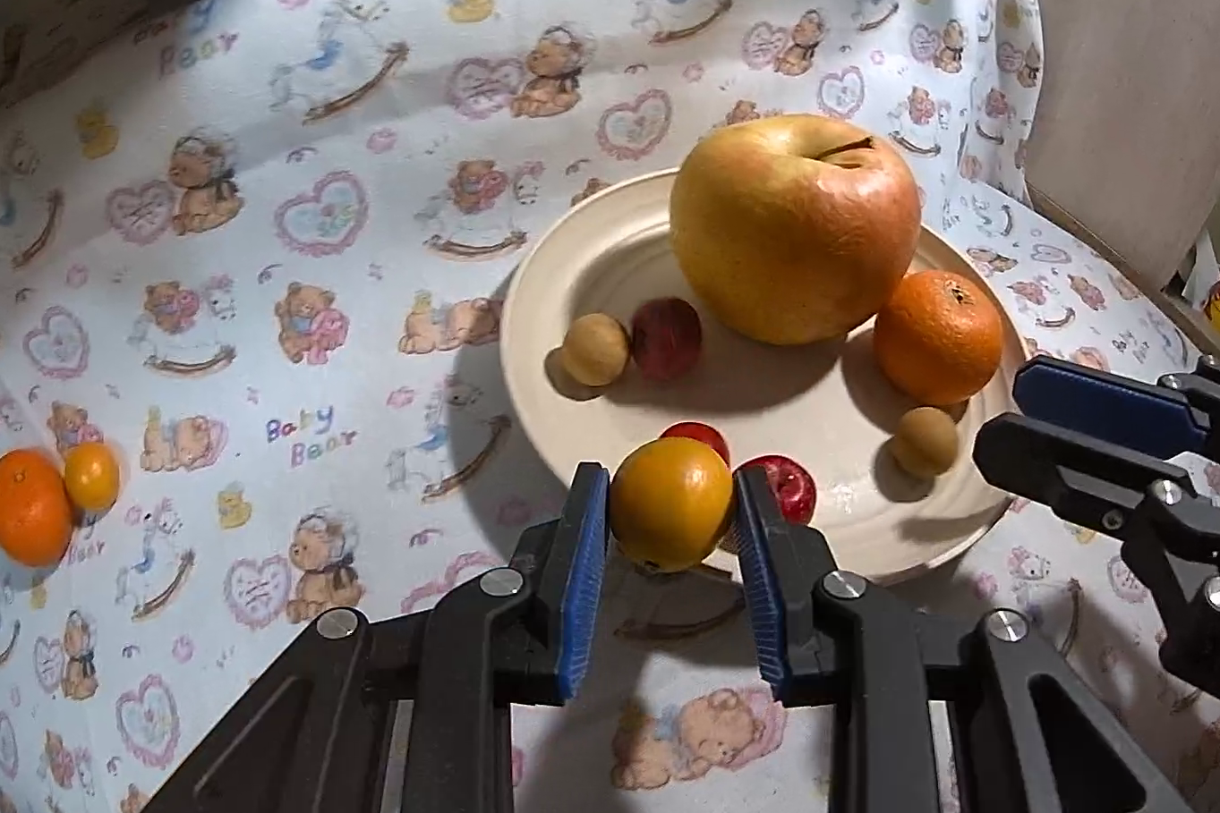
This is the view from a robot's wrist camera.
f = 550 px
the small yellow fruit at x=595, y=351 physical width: 22 mm
